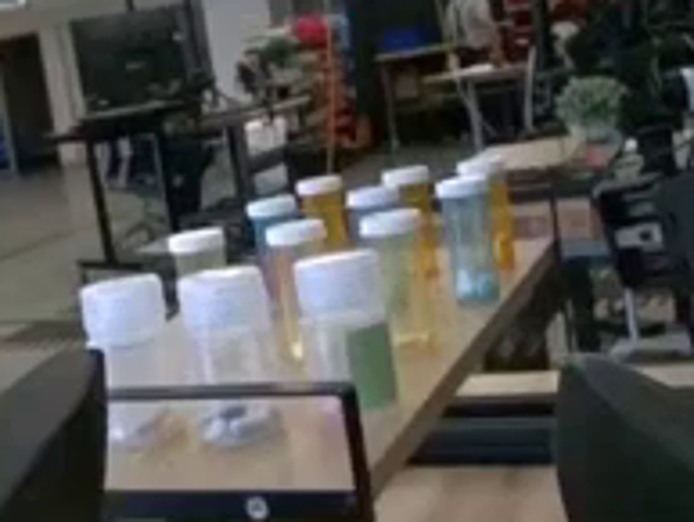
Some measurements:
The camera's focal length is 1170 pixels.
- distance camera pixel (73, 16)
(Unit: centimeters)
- Its depth is about 483.4 cm.
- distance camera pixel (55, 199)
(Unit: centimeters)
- Its depth is about 506.9 cm.
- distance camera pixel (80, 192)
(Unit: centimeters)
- Its depth is about 516.9 cm.
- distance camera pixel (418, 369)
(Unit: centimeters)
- Its depth is about 48.8 cm.
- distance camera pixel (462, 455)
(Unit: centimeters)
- Its depth is about 78.4 cm.
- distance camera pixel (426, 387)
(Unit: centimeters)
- Its depth is about 46.4 cm.
